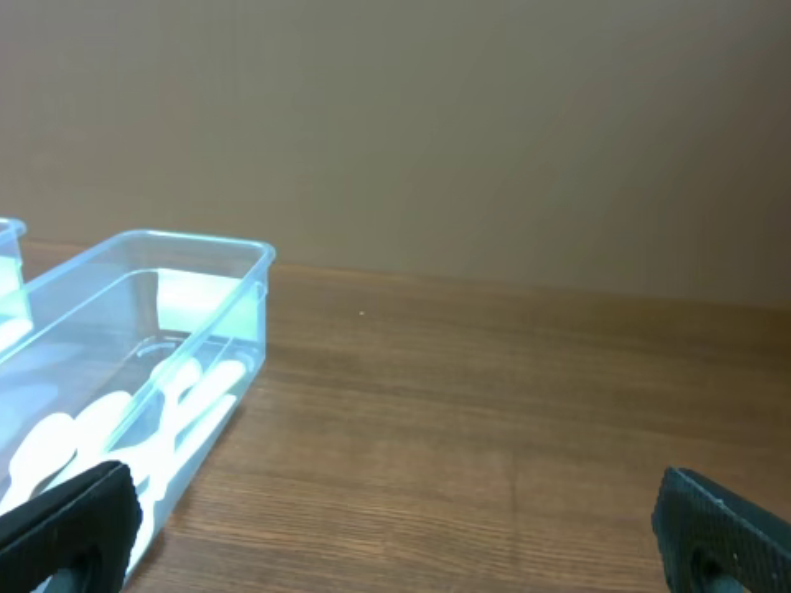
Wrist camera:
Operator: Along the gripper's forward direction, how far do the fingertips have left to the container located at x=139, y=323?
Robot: 330 mm
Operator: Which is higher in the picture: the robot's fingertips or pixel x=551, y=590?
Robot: the robot's fingertips
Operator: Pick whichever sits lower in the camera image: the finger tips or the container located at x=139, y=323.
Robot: the finger tips
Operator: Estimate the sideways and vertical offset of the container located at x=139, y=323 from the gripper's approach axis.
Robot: left 221 mm; down 140 mm
